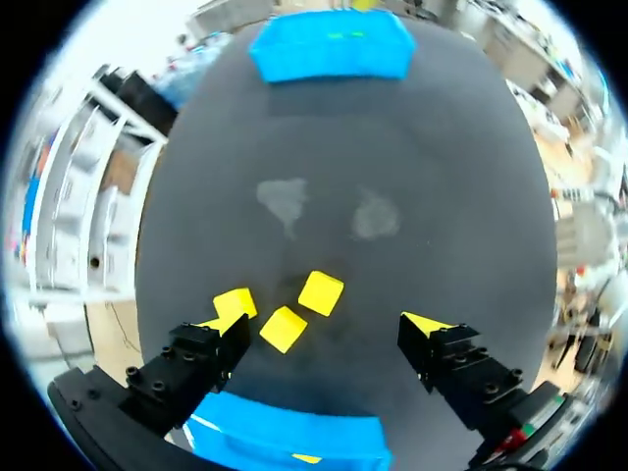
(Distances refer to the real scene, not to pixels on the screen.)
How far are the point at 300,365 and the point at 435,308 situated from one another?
15.3cm

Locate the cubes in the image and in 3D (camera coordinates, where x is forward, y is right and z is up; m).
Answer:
[283, 329], at (0.170, -0.036, -0.080)

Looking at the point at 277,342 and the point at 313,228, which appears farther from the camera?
the point at 313,228

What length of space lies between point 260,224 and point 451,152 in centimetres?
24.9

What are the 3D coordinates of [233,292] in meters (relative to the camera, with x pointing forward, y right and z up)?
(0.181, -0.087, -0.051)

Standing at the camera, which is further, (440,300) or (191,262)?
(191,262)

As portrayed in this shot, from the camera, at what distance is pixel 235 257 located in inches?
8.42

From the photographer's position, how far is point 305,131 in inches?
9.09

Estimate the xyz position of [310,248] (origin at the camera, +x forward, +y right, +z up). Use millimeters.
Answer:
(208, -13, -9)

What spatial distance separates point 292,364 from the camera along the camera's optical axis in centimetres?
19.1

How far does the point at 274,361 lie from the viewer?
19.3 cm

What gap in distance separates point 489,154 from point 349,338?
0.302m

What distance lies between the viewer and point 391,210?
205 mm

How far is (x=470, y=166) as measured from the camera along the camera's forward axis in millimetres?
203

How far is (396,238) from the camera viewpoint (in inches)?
7.89

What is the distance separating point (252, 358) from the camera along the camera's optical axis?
19.5cm

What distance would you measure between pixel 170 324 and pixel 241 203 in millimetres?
198
